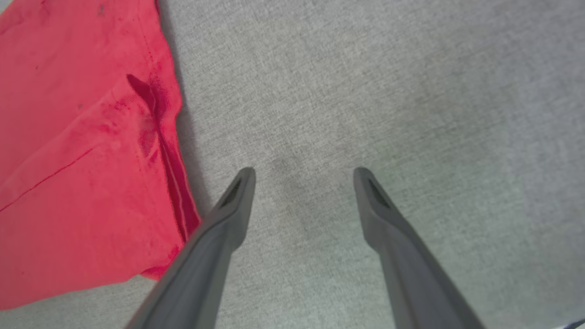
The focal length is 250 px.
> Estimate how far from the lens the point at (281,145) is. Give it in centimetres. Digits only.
12.2
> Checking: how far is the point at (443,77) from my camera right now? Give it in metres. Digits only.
0.102
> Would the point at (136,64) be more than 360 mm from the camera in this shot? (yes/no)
no
